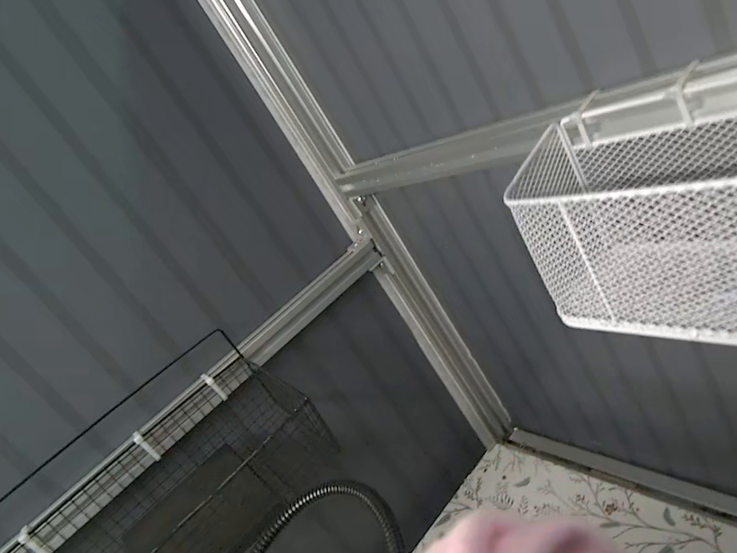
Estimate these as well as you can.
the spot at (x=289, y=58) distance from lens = 75.0 centimetres
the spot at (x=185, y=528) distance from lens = 61.5 centimetres
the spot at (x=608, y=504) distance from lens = 67.4 centimetres
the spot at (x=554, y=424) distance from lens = 83.3 centimetres
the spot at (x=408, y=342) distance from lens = 87.7 centimetres
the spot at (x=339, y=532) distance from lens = 82.9 centimetres
